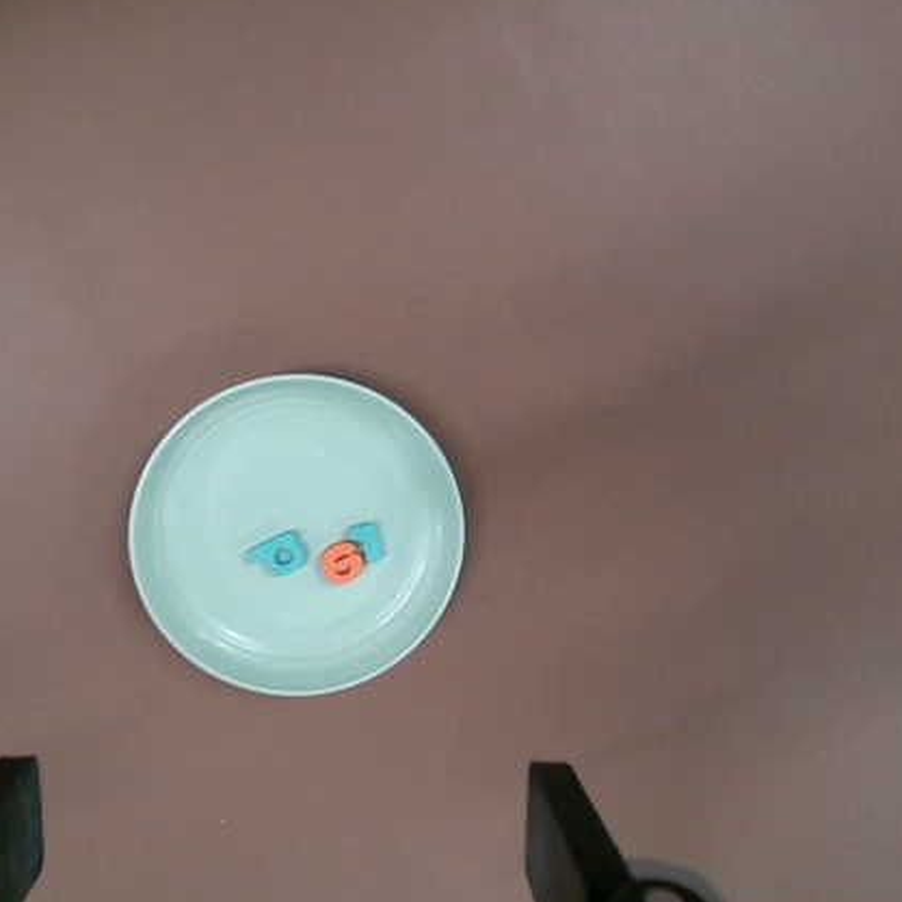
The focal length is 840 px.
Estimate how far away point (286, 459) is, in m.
0.51
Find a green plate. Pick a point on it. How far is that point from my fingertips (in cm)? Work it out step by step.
Where the fingertips would meet: pixel (291, 782), depth: about 16.4 cm
Green plate: pixel (295, 511), depth: about 51.6 cm
Forward = object depth - fingertip depth = 51.6 - 16.4 = 35.2 cm
Right of the fingertips: about -2.1 cm
Down from the fingertips: about -3.9 cm
Straight-line distance = sqrt(forward^2 + right^2 + down^2) = sqrt(35.2^2 + (-2.1)^2 + (-3.9)^2) = 35.5 cm
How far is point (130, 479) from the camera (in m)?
0.51
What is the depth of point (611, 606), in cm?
55.0
